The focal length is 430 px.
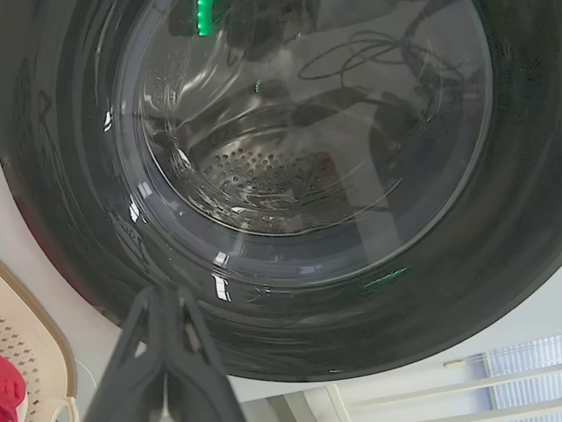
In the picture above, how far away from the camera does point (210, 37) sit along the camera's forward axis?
333mm

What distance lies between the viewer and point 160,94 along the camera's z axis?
0.344m

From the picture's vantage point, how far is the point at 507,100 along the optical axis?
13.06 inches

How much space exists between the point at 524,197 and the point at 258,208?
7.86 inches

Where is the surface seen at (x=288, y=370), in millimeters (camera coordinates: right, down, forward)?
(6, 149, 407)

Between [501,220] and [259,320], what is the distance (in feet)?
0.668

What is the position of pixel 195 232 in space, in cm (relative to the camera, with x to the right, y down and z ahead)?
(-7.9, 2.0, 39.8)

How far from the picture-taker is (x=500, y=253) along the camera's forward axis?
0.366 metres

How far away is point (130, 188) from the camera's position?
36.0cm

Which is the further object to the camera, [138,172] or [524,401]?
[524,401]

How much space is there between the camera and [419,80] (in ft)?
1.143

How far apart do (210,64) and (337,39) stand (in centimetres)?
9.8

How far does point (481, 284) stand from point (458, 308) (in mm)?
26

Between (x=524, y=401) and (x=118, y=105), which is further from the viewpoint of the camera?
(x=524, y=401)

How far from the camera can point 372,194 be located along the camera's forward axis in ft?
1.287

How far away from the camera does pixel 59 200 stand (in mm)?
321

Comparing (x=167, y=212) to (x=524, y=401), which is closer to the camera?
(x=167, y=212)

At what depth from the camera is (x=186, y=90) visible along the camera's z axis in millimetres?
351

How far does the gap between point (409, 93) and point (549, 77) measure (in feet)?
0.275

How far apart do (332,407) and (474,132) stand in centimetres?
129.6

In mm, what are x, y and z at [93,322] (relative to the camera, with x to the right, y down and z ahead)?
(-198, 121, 426)
